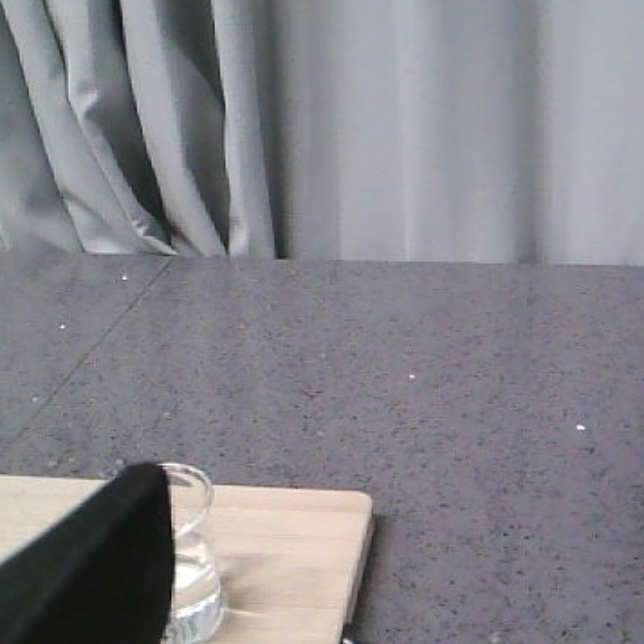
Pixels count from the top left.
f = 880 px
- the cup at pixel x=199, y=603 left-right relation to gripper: left
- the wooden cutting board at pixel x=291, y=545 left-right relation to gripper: left
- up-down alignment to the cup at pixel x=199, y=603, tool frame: down 17 centimetres
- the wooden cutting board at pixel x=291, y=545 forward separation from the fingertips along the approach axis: 24 centimetres
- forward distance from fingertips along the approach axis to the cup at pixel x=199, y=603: 19 centimetres
